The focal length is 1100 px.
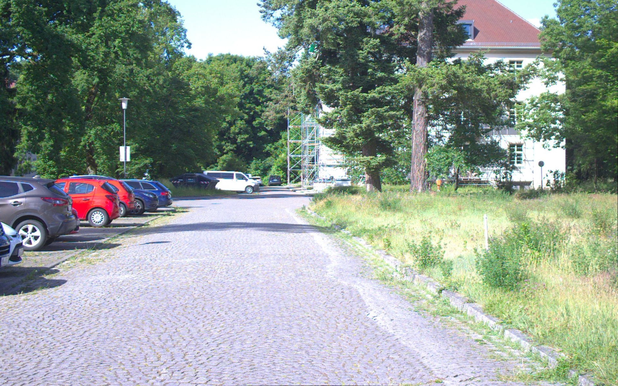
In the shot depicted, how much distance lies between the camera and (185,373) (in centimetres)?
837

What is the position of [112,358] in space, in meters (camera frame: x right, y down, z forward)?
(-1.61, 1.39, 9.14)

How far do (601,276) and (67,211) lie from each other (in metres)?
13.0

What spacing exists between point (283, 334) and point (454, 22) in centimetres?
4826

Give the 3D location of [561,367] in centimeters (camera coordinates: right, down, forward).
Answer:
(205, 142, 886)

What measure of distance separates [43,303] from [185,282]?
9.06ft

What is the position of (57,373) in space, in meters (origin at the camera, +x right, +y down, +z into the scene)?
(-1.95, 1.43, 8.60)

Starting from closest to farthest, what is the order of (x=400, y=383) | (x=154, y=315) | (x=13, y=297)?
1. (x=400, y=383)
2. (x=154, y=315)
3. (x=13, y=297)

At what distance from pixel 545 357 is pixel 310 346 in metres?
2.07

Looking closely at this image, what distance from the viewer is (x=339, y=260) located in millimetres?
20371

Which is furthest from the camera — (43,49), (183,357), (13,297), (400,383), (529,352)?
(43,49)

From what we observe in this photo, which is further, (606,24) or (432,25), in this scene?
(606,24)

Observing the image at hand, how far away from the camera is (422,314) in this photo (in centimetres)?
1249

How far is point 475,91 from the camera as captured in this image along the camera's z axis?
51.8 metres

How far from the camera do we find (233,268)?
18.1 meters

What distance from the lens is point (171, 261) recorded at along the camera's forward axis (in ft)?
66.3

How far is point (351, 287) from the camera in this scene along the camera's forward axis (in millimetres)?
15512

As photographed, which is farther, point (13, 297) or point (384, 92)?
point (384, 92)

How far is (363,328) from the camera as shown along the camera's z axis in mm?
11165

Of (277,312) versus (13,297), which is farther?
(13,297)

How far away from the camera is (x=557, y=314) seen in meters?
11.0

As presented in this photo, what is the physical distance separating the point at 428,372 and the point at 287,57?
5309cm

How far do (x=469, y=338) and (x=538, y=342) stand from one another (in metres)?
0.99
